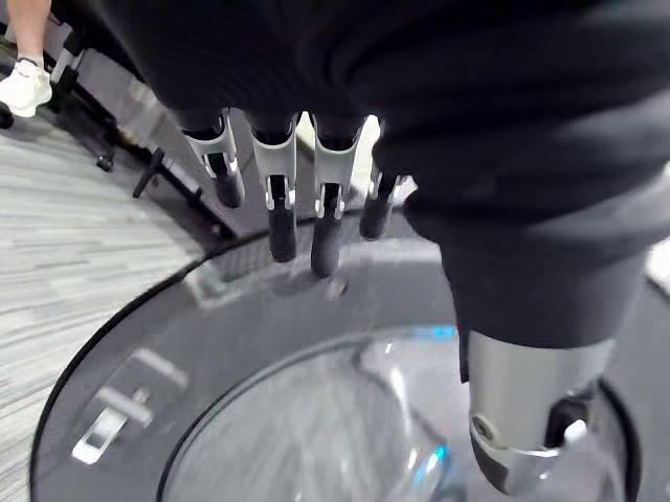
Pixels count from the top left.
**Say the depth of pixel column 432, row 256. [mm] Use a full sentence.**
Along the camera's viewing axis, pixel column 432, row 256 is 165 mm out.

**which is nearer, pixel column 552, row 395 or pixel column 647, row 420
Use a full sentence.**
In the depth comparison of pixel column 552, row 395 and pixel column 647, row 420, the closer one is pixel column 552, row 395.

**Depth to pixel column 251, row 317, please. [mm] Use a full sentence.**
Pixel column 251, row 317 lies at roughly 160 mm from the camera.

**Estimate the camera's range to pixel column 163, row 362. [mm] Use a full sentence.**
Relative to the camera, pixel column 163, row 362 sits at a depth of 148 mm.

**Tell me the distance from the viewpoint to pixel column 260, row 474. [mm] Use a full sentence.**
Seen from the camera, pixel column 260, row 474 lies at a depth of 162 mm.

